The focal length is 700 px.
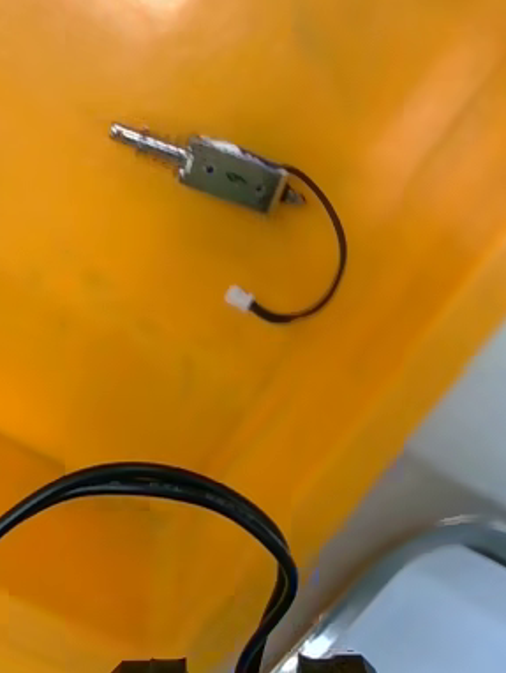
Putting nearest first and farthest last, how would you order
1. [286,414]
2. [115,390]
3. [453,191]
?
1. [453,191]
2. [286,414]
3. [115,390]

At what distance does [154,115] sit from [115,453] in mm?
118

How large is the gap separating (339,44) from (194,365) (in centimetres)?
11.2

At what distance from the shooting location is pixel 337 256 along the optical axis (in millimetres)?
230

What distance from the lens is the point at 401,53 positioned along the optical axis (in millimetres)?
209

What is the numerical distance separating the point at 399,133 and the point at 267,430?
103 millimetres

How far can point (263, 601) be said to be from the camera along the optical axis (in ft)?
0.643

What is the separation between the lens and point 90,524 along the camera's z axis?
237 millimetres

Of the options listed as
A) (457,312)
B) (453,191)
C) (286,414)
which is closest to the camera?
(457,312)

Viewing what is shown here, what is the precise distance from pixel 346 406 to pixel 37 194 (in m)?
0.116

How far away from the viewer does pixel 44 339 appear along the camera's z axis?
0.233 metres

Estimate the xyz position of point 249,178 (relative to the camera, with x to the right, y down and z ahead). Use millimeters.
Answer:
(-1, -46, 203)

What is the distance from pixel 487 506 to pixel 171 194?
171 mm

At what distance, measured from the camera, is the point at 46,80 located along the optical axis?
0.205m

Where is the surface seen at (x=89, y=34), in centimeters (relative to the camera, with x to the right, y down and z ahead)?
(-4.8, -8.8, 20.2)

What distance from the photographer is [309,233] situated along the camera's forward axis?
22.7 centimetres

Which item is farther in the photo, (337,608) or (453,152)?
(337,608)

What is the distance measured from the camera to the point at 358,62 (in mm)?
209

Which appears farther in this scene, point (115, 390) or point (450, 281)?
point (115, 390)

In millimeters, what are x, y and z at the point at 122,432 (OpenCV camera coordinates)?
(-47, 35, 247)

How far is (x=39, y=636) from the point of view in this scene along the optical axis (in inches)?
7.70

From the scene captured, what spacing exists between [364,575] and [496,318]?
113mm

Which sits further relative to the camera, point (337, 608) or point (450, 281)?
point (337, 608)
